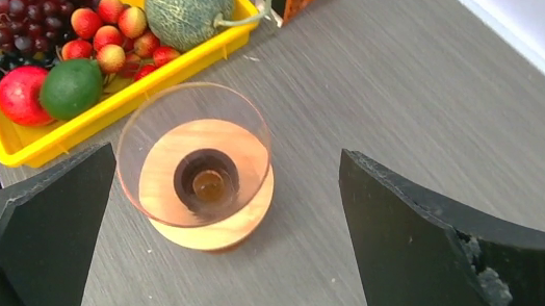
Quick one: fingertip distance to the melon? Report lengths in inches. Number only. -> 15.1
